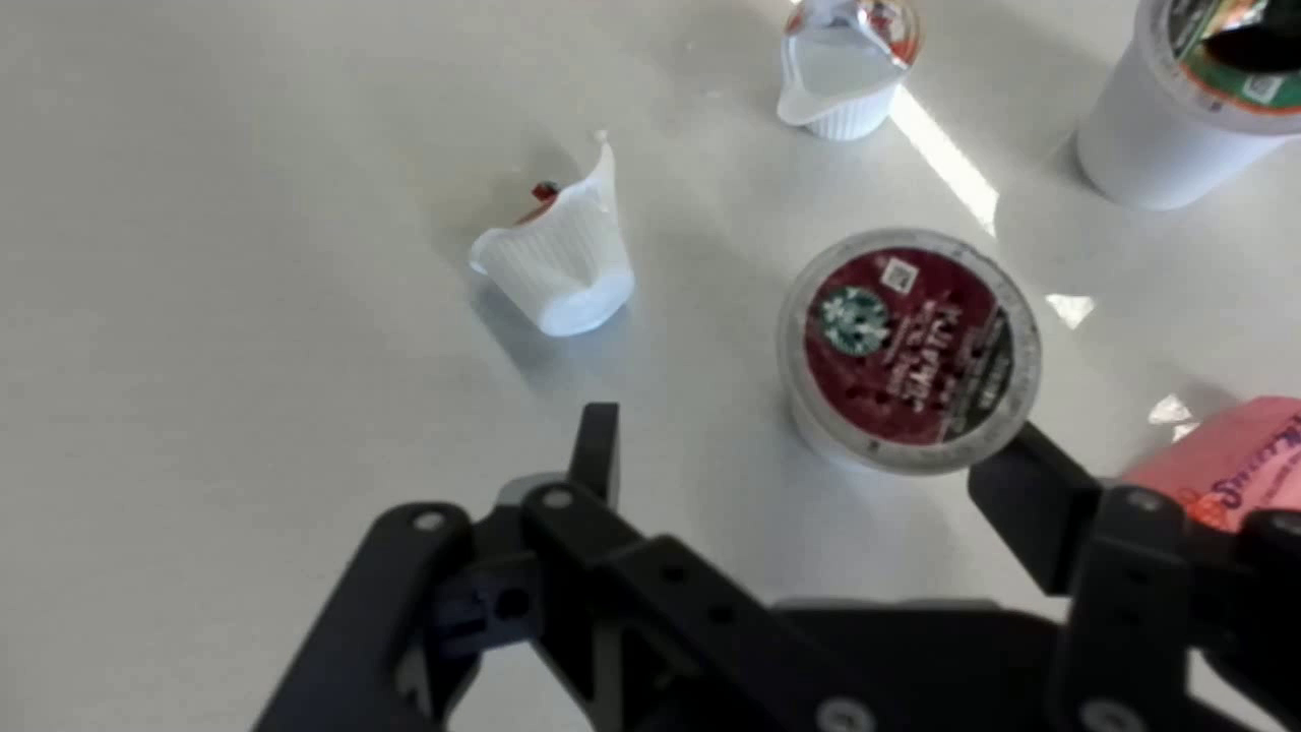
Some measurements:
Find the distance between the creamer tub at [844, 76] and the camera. About 0.18 m
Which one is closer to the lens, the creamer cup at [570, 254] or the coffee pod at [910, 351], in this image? The coffee pod
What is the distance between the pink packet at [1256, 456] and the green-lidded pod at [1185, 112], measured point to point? About 0.08 m
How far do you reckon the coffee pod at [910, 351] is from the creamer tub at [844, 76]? About 0.08 m
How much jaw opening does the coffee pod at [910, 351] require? About 0.05 m
